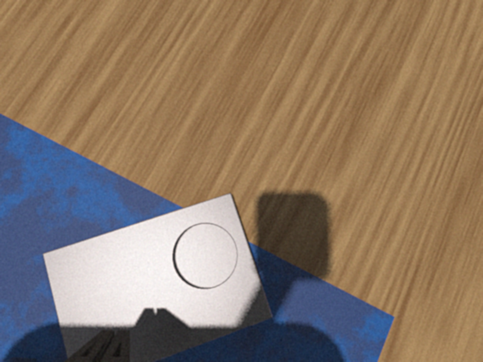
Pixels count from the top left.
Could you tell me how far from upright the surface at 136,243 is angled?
90°.

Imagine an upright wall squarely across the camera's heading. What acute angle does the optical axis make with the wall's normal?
78°.

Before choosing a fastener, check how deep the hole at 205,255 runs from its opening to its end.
7 millimeters.

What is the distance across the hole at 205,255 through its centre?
32 millimeters.

